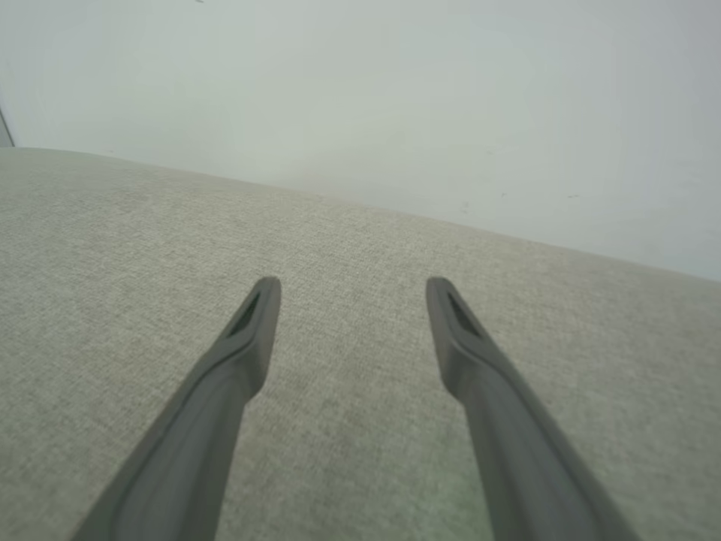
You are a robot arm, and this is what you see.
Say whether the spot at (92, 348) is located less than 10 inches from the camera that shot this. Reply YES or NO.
YES.

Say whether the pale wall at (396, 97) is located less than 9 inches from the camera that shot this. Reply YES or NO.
NO.

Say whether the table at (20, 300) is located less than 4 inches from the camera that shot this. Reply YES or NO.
NO.

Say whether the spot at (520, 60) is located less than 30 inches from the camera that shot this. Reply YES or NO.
YES.

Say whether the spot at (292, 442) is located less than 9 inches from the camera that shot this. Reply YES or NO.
YES.

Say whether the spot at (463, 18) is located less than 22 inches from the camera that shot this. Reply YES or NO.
YES.

